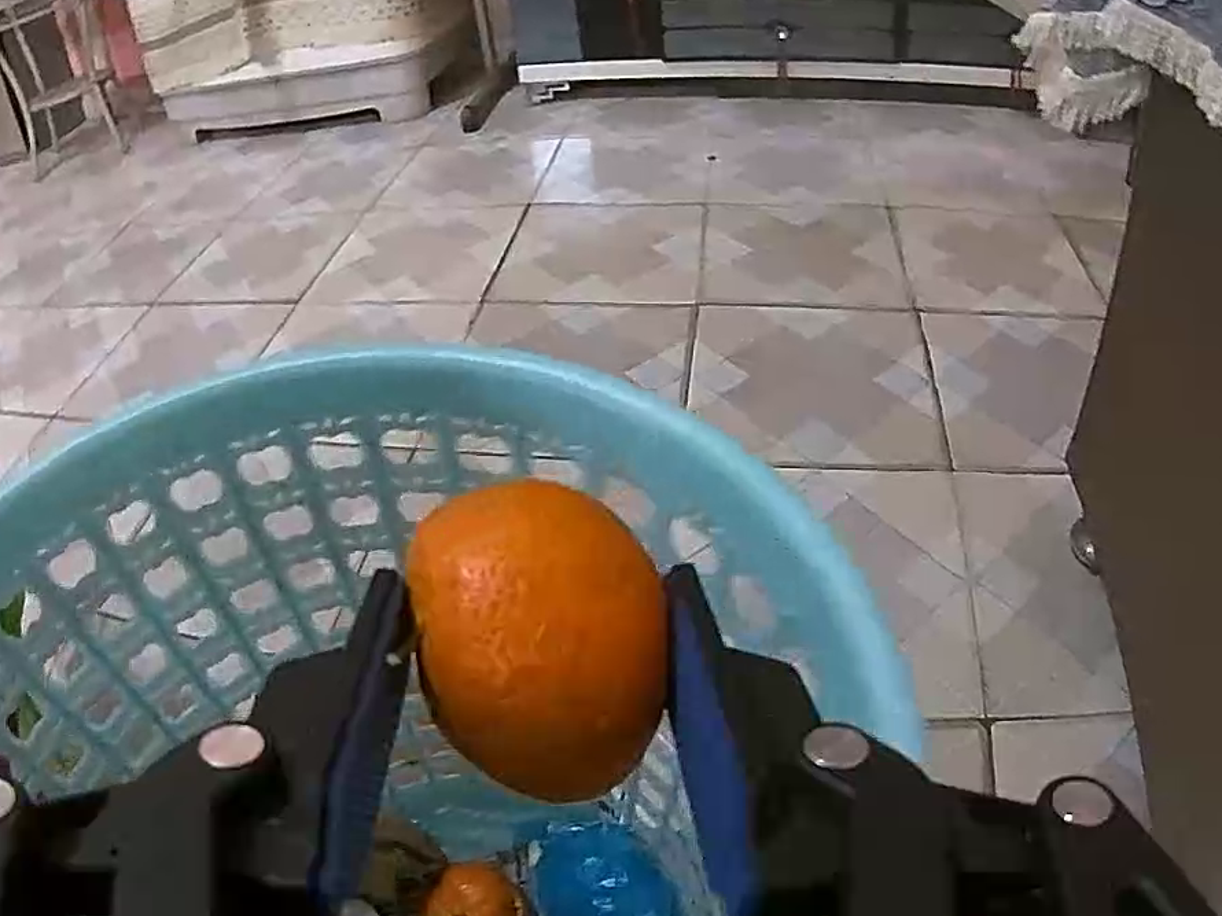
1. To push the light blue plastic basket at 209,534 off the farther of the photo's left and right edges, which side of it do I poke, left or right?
Left
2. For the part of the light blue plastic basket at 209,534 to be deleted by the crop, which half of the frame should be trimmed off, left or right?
Left
